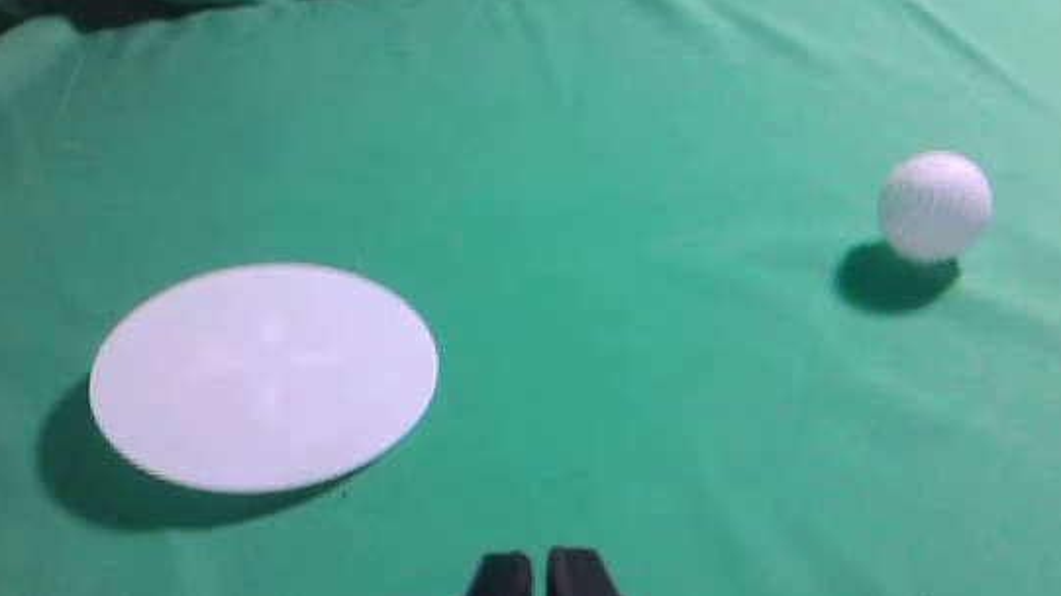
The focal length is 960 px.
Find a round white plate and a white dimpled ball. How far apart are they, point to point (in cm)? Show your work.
Round white plate: pixel (265, 375), depth ≈ 34.2 cm
White dimpled ball: pixel (938, 197), depth ≈ 35.1 cm
Gap in the image plane ≈ 25.0 cm
Depth gap = 35.1 - 34.2 = 0.9 cm
Straight-line distance = √(gap in the image plane² + depth gap²) = √(25.0² + 0.9²) = 25.0 cm
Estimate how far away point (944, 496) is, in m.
0.288
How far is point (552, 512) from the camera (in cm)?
29.4
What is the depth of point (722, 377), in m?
0.335
